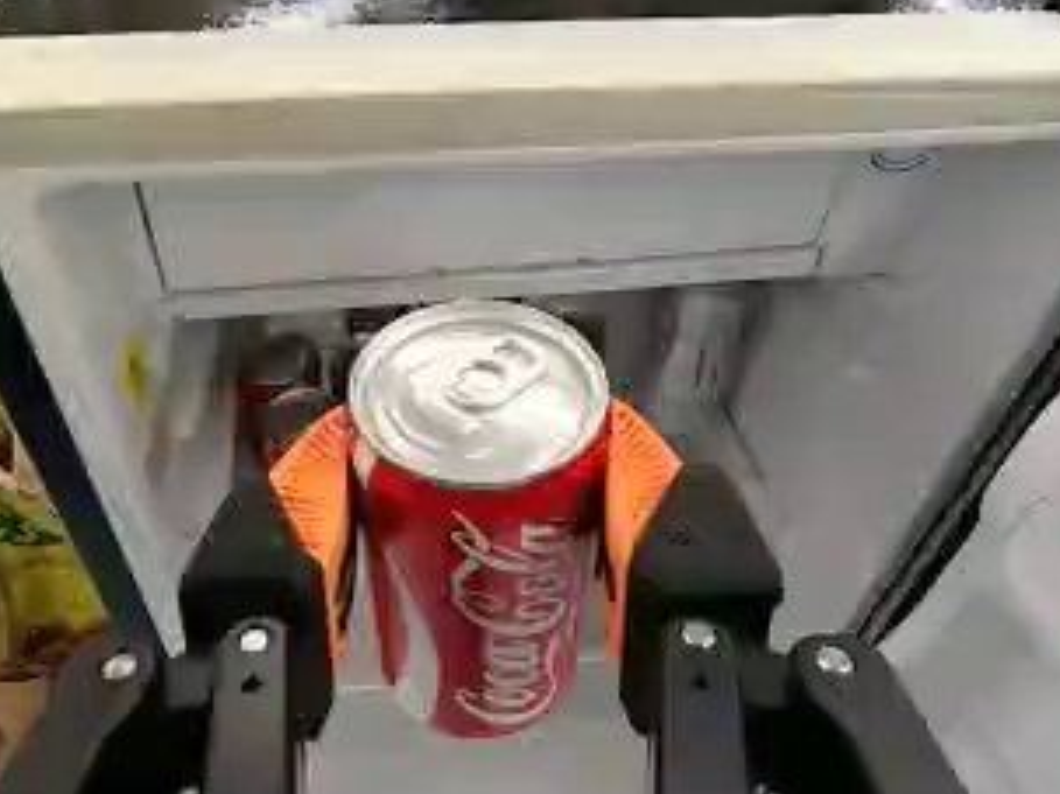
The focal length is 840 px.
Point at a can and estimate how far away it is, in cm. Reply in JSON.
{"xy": [481, 397], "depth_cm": 18.1}
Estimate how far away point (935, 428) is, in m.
0.425
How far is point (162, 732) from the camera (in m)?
0.118
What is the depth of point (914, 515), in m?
0.447
